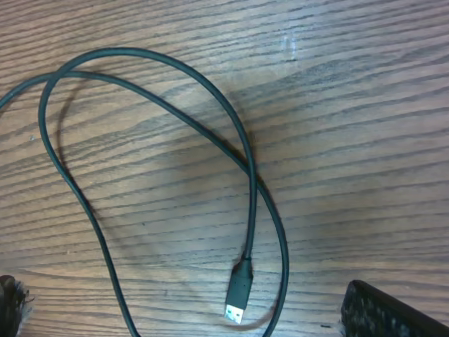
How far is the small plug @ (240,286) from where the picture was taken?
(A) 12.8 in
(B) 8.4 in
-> (B) 8.4 in
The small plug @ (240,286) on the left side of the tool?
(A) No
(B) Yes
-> (A) No
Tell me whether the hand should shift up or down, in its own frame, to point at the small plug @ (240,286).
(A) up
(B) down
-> (B) down
